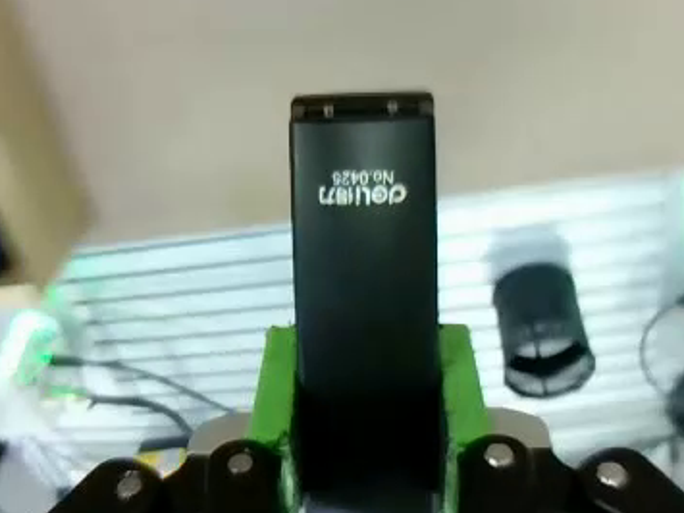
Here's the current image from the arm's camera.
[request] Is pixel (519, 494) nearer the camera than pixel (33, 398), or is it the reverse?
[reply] pixel (519, 494)
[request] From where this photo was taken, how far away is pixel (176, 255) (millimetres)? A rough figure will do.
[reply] ~652 mm
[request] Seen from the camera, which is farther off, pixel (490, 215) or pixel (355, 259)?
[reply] pixel (490, 215)
